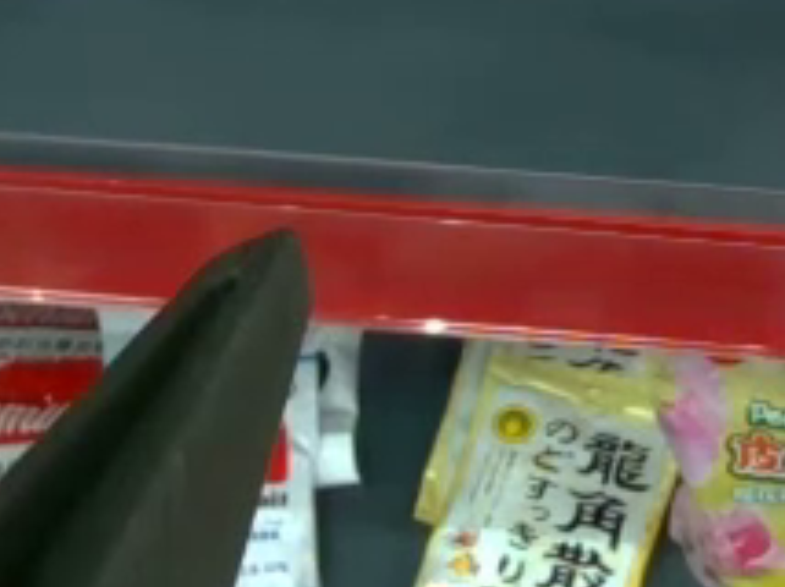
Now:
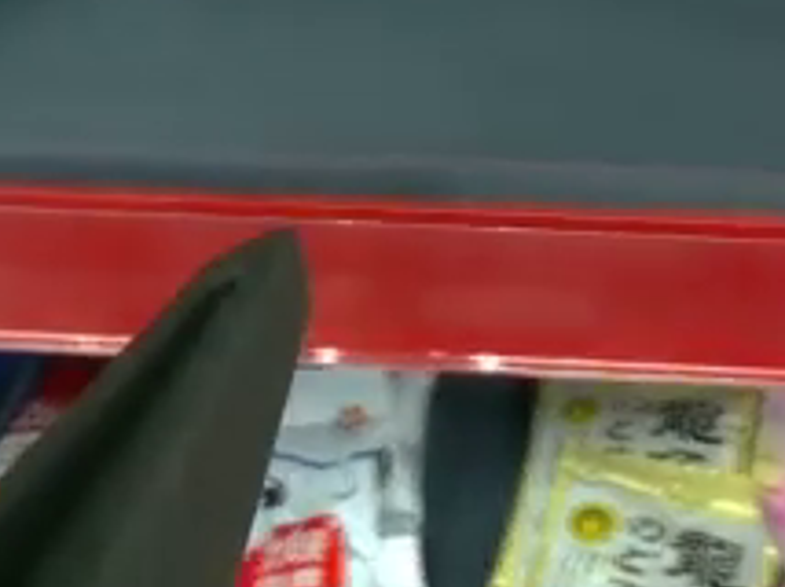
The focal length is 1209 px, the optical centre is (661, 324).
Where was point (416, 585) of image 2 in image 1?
[352, 476]
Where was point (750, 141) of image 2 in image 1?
[610, 147]
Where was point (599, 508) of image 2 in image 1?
[521, 410]
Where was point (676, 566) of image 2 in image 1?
[587, 465]
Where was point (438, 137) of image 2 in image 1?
[350, 135]
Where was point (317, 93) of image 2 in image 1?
[248, 89]
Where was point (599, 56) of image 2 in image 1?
[492, 61]
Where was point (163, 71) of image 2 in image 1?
[114, 62]
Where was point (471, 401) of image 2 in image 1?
hidden
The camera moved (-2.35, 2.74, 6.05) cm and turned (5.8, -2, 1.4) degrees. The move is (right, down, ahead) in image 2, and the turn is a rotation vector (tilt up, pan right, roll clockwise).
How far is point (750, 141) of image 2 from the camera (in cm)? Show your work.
Match in image 1: (610, 147)
Lens distortion: small
Corrected for the turn = (610, 147) rotated by (-5.8, 2, -1.4) degrees = (650, 271)
Disparity in y = 271 - 141 = 130 px
Pixels from centre = 271 - 324 = -53 px
Depth = (focal length * move down - pixels from centre * move ahead) / disparity = (1209 * 2.74 - (-53) * 6.05) / 130 = (3312.66 - (-320.65)) / 130 = 3633.31 / 130 = 27.9 cm
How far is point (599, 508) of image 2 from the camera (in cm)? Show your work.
Match in image 1: (521, 410)
Lens distortion: small
Corrected for the turn = (521, 410) rotated by (-5.8, 2, -1.4) degrees = (566, 537)
Disparity in x = 566 - 599 = -33 px
Pixels from centre = 566 - 661 = -95 px
Depth = (focal length * move right - pixels from centre * move ahead) / disparity = (1209 * (-2.35) - (-95) * 6.05) / (-33) = (-2841.15 - (-574.75)) / (-33) = -2266.4 / (-33) = 68.7 cm
